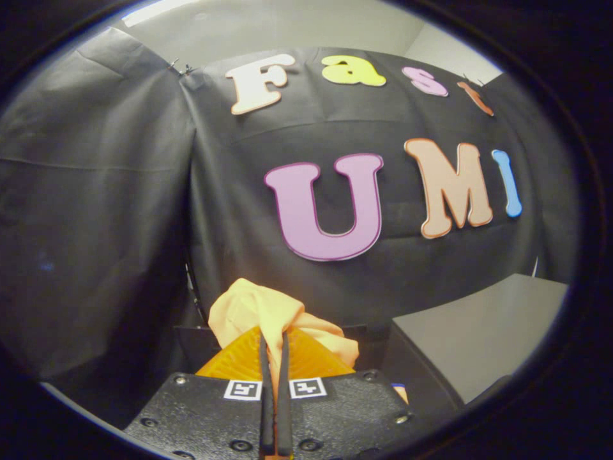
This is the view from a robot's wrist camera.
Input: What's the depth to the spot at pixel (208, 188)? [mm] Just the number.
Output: 524
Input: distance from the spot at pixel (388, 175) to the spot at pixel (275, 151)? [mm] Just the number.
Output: 311
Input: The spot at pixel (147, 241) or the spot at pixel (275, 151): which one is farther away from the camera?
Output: spot at pixel (275, 151)
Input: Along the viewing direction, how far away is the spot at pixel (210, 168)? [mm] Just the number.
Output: 523
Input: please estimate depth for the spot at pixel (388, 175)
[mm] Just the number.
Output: 513
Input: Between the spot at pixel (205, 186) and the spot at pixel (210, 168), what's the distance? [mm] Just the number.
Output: 64
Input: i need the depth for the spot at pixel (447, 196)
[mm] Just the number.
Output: 491
